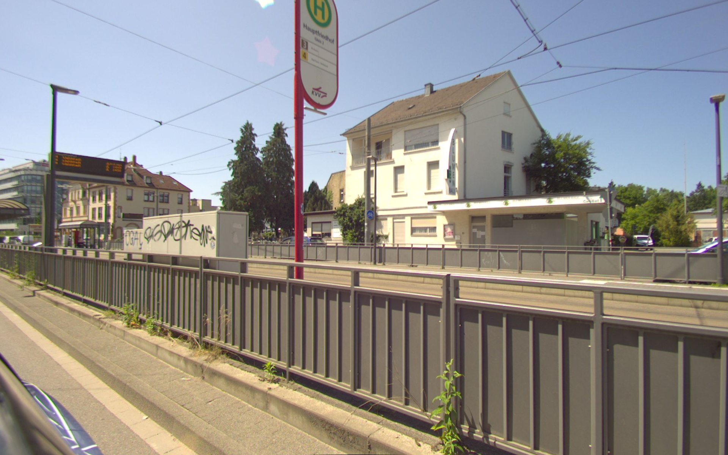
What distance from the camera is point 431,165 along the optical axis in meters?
27.6

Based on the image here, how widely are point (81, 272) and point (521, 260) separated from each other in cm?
1193

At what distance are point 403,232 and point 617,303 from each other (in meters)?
20.6

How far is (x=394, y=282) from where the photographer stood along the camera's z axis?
12458 mm

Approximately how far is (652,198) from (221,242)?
75.3 metres

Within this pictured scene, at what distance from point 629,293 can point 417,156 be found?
20705mm

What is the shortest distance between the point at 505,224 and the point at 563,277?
13023 mm

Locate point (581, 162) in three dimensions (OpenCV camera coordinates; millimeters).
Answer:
(17450, -4882, 29612)

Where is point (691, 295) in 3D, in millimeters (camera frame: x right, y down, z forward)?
(6877, 1398, 7813)

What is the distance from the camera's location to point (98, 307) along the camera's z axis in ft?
20.8

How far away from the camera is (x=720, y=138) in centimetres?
943

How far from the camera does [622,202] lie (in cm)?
2382

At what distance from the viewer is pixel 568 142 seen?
1200 inches

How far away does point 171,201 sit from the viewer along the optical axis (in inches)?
3142

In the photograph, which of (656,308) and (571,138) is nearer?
(656,308)

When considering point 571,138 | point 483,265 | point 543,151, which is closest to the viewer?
point 483,265

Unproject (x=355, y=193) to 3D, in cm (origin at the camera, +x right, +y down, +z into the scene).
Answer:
(-23, -273, 3202)

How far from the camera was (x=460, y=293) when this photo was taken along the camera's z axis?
10.0 m

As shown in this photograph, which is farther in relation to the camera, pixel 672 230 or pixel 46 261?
pixel 672 230

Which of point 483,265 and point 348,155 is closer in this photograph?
point 483,265

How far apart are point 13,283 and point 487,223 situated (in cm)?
2287

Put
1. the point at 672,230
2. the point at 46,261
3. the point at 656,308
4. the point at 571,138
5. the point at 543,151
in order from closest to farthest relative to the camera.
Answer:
the point at 656,308
the point at 46,261
the point at 543,151
the point at 571,138
the point at 672,230

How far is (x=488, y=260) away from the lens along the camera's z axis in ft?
43.9
